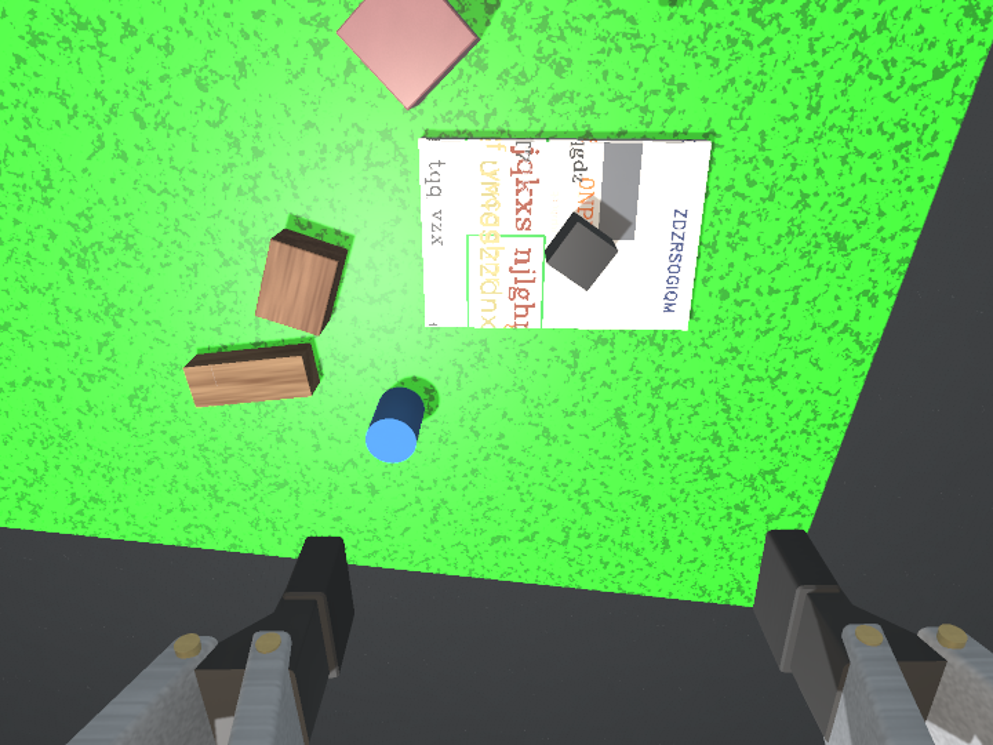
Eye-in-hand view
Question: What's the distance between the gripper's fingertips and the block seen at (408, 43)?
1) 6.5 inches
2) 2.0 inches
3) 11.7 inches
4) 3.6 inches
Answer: 3

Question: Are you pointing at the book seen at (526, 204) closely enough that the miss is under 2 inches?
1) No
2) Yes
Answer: 2

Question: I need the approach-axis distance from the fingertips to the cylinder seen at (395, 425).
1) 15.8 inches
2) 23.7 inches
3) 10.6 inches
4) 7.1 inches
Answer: 3

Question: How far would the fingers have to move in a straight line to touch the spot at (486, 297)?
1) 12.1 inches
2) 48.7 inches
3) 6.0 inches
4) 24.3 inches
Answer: 1

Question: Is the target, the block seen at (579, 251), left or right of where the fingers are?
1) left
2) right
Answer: 2

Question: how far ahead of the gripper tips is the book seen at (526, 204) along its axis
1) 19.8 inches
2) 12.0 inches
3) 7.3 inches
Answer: 2

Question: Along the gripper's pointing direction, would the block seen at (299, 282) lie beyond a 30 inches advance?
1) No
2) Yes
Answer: 1

